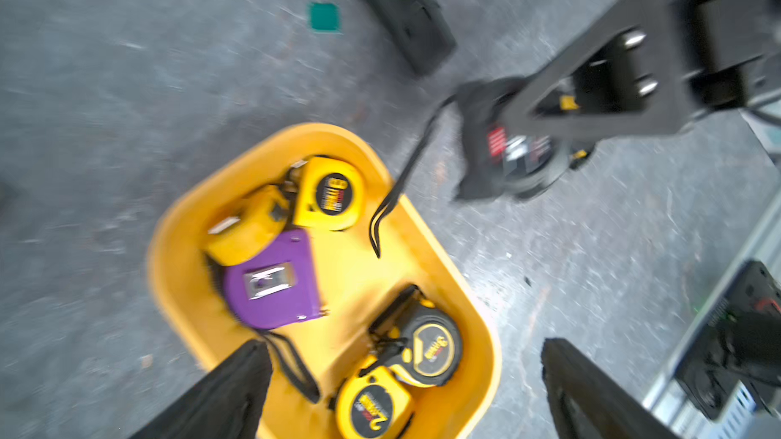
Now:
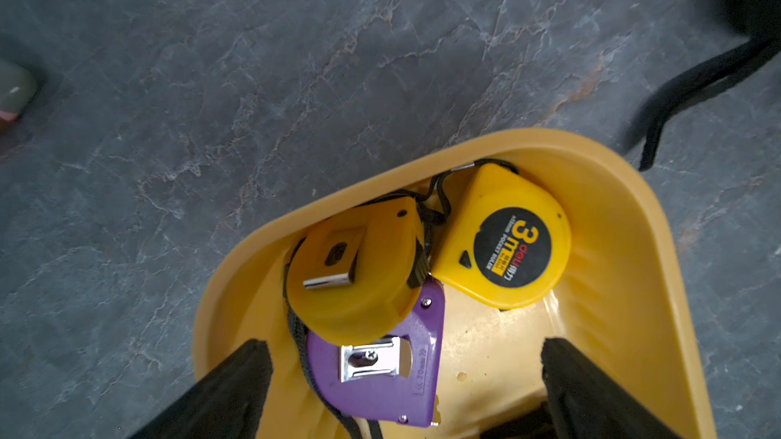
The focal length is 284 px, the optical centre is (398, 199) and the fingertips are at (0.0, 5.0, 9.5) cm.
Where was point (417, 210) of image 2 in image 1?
[277, 189]
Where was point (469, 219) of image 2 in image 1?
[308, 186]
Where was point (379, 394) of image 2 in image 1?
[280, 304]
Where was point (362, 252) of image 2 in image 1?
[245, 208]
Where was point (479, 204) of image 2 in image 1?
[312, 176]
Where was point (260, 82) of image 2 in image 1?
[168, 153]
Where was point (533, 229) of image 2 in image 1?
[343, 181]
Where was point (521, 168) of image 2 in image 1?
[330, 154]
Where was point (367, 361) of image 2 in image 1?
[266, 283]
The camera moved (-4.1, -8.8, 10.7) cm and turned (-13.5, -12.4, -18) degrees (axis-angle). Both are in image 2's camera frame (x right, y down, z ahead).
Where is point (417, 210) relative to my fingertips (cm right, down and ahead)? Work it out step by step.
In image 1: (277, 189)
Lens distortion: small
With the camera's turn undone = (277, 189) rotated by (13.5, 12.4, 18) degrees = (359, 96)
Parallax in y = 96 − 210 = -114 px
Pixels from centre = 96 − 199 = -103 px
Depth = (focal length × move down − pixels from centre × move ahead) ÷ parallax = (284 × (-8.8) − (-103) × 10.7) ÷ (-114) = (-2499.2 − (-1102.1)) ÷ (-114) = -1397.1 ÷ (-114) = 12.3 cm
Right of the camera = (x − centre x) × depth ÷ focal length = (417 − 398) × 12.3 ÷ 284 = 0.8 cm
Down from the camera = (y − centre y) × depth ÷ focal length = (210 − 199) × 12.3 ÷ 284 = 0.5 cm
From the fingertips = (right, down, depth) − fingertips = (0.8, 0.5, 12.3) − (0.0, 5.0, 9.5) = (0.8, -4.5, 2.8) cm
If I closed now, would that point be between the fingertips? no
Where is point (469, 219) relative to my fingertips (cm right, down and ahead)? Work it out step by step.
In image 1: (308, 186)
Lens distortion: small
With the camera's turn undone = (308, 186) rotated by (13.5, 12.4, 18) degrees = (388, 101)
Parallax in y = 101 − 219 = -118 px
Pixels from centre = 101 − 199 = -98 px
Depth = (focal length × move down − pixels from centre × move ahead) ÷ parallax = (284 × (-8.8) − (-98) × 10.7) ÷ (-118) = (-2499.2 − (-1048.6)) ÷ (-118) = -1450.6 ÷ (-118) = 12.3 cm
Right of the camera = (x − centre x) × depth ÷ focal length = (469 − 398) × 12.3 ÷ 284 = 3.1 cm
Down from the camera = (y − centre y) × depth ÷ focal length = (219 − 199) × 12.3 ÷ 284 = 0.9 cm
From the fingertips = (right, down, depth) − fingertips = (3.1, 0.9, 12.3) − (0.0, 5.0, 9.5) = (3.1, -4.1, 2.8) cm
If I closed now, would that point be between the fingertips? no
